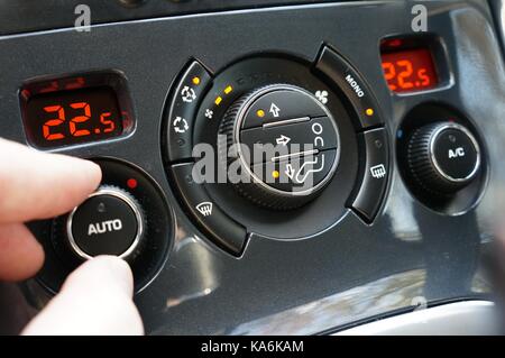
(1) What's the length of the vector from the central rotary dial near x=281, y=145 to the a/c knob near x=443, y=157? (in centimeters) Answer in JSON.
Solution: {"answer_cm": 7.7}
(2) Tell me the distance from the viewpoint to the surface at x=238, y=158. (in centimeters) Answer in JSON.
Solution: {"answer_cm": 38.4}
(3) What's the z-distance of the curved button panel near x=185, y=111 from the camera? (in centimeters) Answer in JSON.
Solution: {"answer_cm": 39.1}
